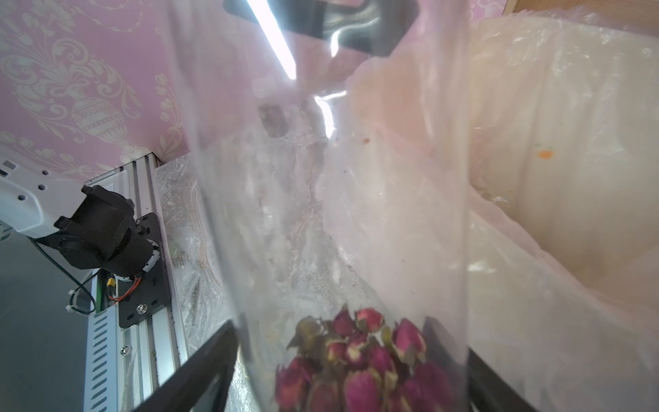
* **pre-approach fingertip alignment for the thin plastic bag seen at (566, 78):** 19.8 cm to the right / 8.8 cm up
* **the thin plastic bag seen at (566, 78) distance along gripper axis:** 15.7 cm
